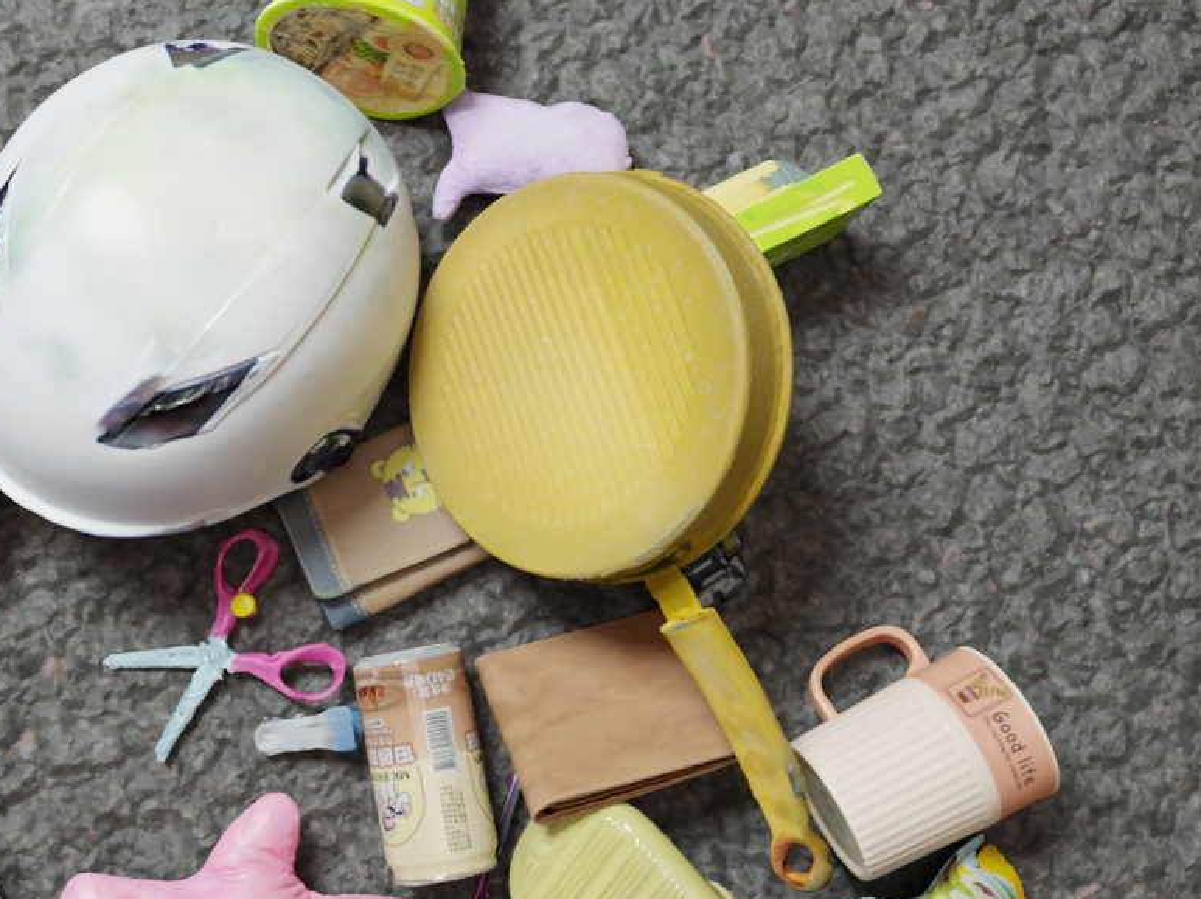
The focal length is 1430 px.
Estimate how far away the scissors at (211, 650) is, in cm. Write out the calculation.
Edges: (157, 761), (343, 652)
Actual size parallel to the image plane ≈ 11.4 cm
Size in the image = √((343 - 157)² + (761 - 652)²) = 216 px
Distance from the camera = focal length · actual size / size in the image = 1430 · 11.4 / 216 = 75.5 cm
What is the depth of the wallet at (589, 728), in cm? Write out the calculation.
Edges: (503, 743), (693, 679)
Actual size parallel to the image plane ≈ 10.3 cm
Size in the image = √((693 - 503)² + (743 - 679)²) = 200 px
Distance from the camera = focal length · actual size / size in the image = 1430 · 10.3 / 200 = 73.6 cm
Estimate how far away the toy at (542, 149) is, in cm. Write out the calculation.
Edges: (431, 203), (629, 145)
Actual size parallel to the image plane ≈ 11.2 cm
Size in the image = √((629 - 431)² + (203 - 145)²) = 206 px
Distance from the camera = focal length · actual size / size in the image = 1430 · 11.2 / 206 = 77.7 cm
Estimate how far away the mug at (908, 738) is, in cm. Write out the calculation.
Edges: (812, 820), (1037, 714)
Actual size parallel to the image plane ≈ 12.8 cm
Size in the image = √((1037 - 812)² + (820 - 714)²) = 249 px
Distance from the camera = focal length · actual size / size in the image = 1430 · 12.8 / 249 = 73.5 cm
